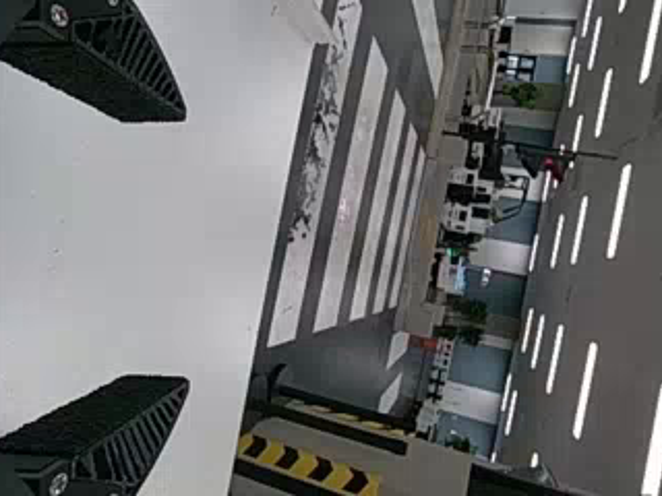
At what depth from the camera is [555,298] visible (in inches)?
351.43

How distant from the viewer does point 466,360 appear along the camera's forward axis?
13.872 m

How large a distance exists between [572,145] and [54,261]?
1190.6 centimetres

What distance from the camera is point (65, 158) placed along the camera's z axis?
0.357 metres

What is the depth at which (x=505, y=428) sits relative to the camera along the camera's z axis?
1177.9 cm

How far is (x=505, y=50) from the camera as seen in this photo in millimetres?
12838

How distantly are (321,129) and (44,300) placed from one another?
8.203 ft

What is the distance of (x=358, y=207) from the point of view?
377.7cm

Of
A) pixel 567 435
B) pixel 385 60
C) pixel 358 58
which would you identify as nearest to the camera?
pixel 358 58

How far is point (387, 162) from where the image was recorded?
4447mm

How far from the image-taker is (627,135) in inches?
238.45

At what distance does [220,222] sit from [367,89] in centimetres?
309.5

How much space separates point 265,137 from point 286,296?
2.138 metres

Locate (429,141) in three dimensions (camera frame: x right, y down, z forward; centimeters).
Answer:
(141.6, -153.2, 639.2)

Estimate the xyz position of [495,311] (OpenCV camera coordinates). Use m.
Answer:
(5.090, 1.956, 13.663)

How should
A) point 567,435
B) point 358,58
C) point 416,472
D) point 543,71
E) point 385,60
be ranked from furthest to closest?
point 543,71, point 567,435, point 385,60, point 358,58, point 416,472

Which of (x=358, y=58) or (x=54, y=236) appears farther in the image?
(x=358, y=58)

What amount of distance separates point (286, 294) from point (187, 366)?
2.159 meters

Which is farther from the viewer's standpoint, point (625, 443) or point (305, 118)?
point (625, 443)

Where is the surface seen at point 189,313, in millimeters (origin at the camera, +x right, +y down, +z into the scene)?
(-170, 78, 549)

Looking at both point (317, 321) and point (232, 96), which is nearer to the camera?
point (232, 96)

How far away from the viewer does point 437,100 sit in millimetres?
6494

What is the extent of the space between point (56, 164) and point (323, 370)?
3552 millimetres
